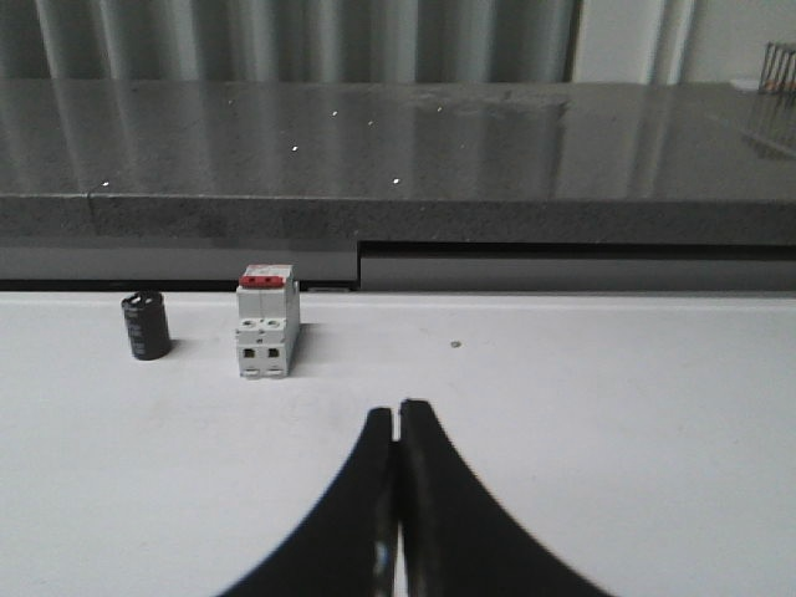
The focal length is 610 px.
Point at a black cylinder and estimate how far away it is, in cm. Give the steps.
Position in the image: (148, 326)
Endpoints: (139, 291), (155, 358)
Apparent size = √((155 − 139)² + (358 − 291)²) = 69 px
Real size ≈ 5.4 cm
Depth = focal length × real size / apparent size = 610 × 5.4 / 69 = 47.7 cm
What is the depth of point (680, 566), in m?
0.317
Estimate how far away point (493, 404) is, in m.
0.433
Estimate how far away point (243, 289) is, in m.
0.444
